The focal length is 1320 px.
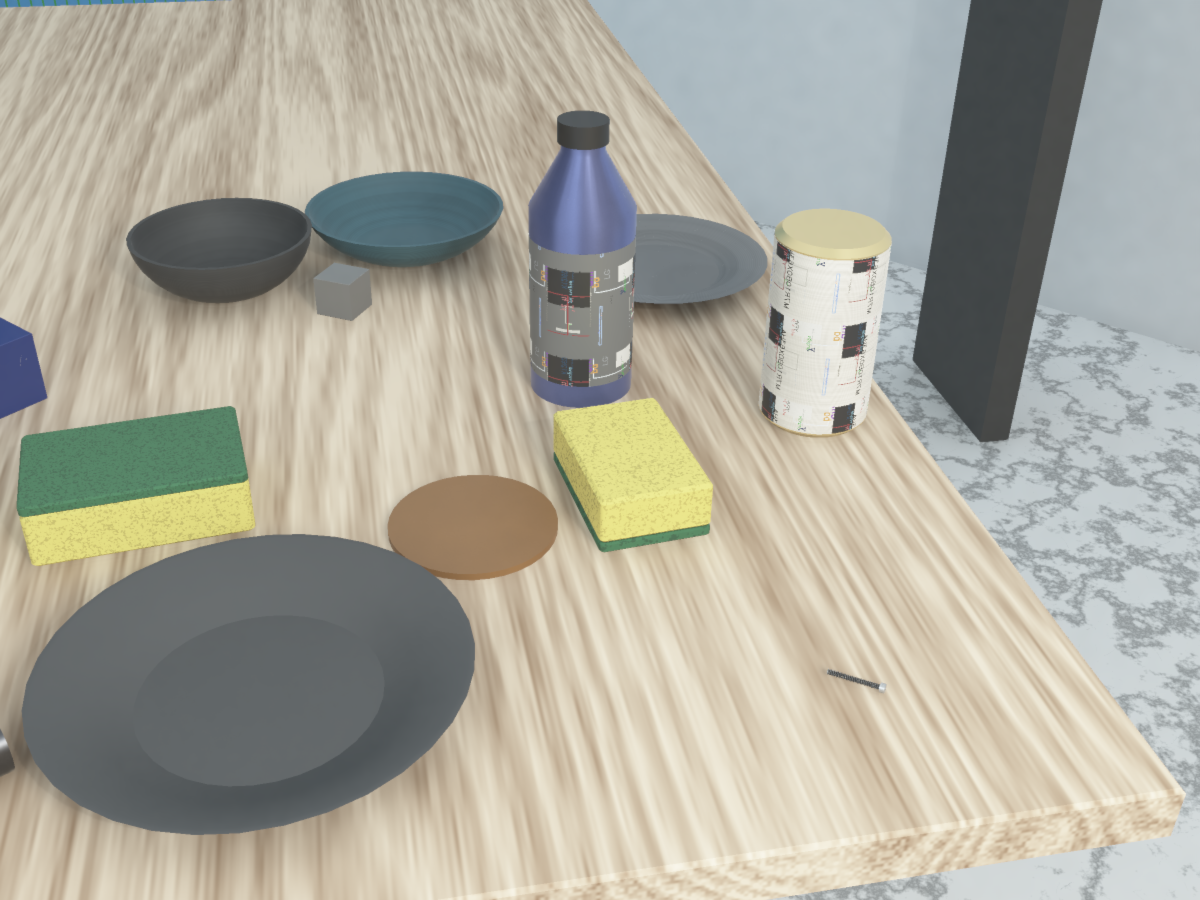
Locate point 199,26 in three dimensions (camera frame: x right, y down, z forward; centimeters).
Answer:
(-46.4, -49.0, 152.9)

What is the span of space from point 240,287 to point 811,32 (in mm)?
2541

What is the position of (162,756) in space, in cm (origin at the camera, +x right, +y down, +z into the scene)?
(-18.5, 13.0, 55.9)

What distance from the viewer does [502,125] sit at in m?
1.25

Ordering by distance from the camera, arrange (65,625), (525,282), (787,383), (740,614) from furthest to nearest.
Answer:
(525,282) > (787,383) > (740,614) > (65,625)

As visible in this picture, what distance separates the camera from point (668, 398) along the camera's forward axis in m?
0.83

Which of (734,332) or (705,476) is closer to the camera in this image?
(705,476)

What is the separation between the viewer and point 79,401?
81.2cm

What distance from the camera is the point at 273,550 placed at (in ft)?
2.15

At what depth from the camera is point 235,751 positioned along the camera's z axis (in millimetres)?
562

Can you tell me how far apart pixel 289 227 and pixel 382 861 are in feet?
1.89

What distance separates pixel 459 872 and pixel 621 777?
0.267 ft

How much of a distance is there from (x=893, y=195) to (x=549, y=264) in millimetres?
2595

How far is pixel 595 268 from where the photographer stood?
0.77m

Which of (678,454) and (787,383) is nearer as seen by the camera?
(678,454)

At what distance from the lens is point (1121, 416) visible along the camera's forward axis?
8.739 ft

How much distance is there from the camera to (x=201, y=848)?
52.3 cm
